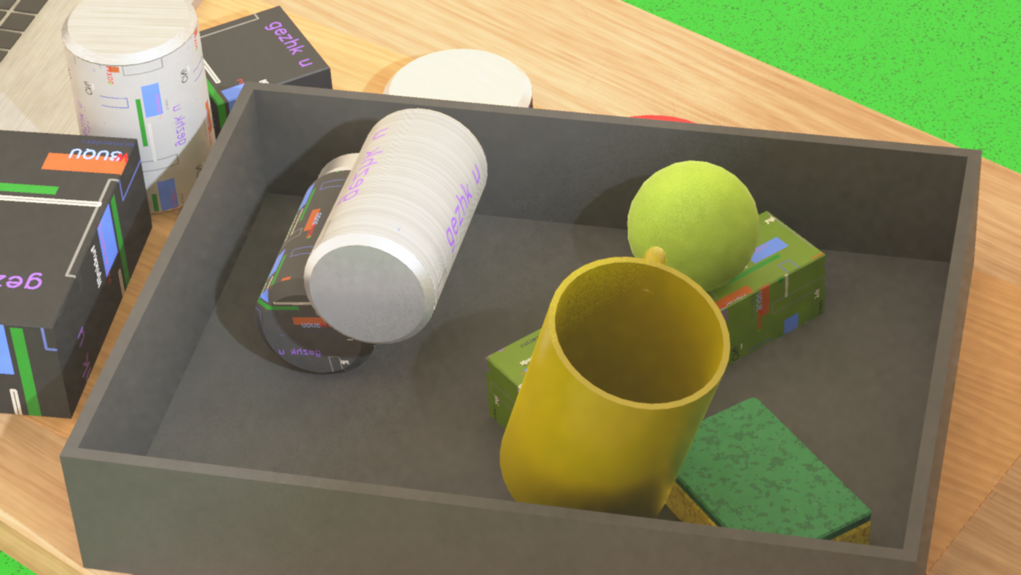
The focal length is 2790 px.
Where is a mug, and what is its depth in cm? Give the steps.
Pixel: (629, 357)
Edge pixels: (576, 509), (665, 257)
Apparent span = sqrt((665 - 576)^2 + (509 - 257)^2) = 267 px
Actual span ≈ 12.3 cm
Distance = focal length * actual span / apparent span = 2790 * 12.3 / 267 = 128.5 cm
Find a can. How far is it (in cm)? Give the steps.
Pixel: (144, 87)
Edge pixels: (76, 114), (208, 94)
Apparent span = sqrt((208 - 76)^2 + (114 - 94)^2) = 134 px
Actual span ≈ 7.3 cm
Distance = focal length * actual span / apparent span = 2790 * 7.3 / 134 = 152.0 cm
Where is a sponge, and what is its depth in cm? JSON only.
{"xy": [763, 481], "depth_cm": 133.1}
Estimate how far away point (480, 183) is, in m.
1.430
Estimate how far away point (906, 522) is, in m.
1.346
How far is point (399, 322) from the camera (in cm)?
136.2
